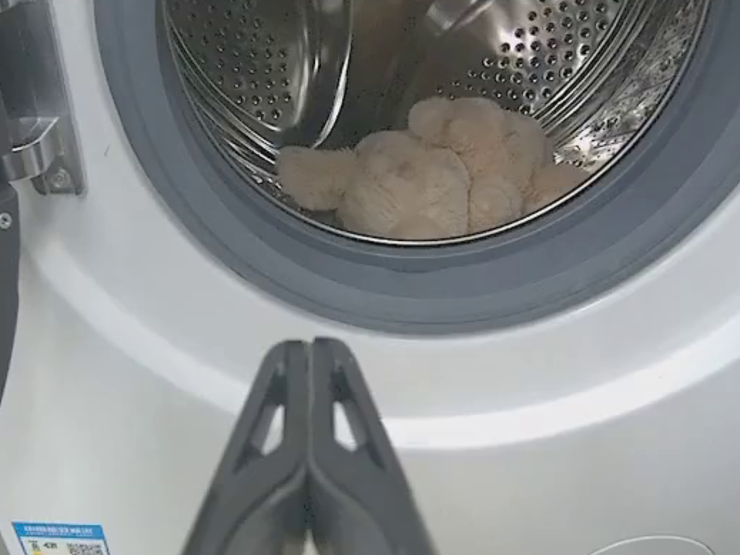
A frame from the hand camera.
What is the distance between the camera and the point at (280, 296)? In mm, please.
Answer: 416 mm.
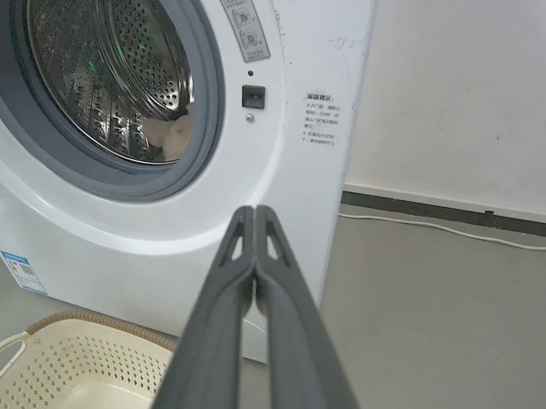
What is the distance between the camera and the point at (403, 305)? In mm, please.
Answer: 727 mm.
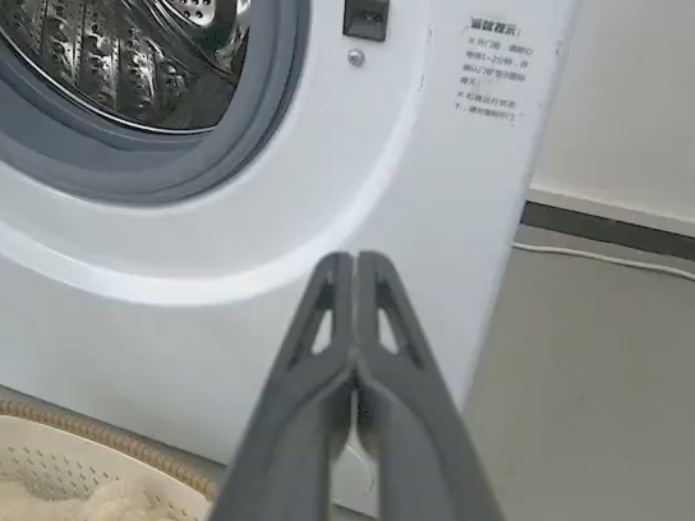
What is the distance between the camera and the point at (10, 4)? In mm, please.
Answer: 508 mm.
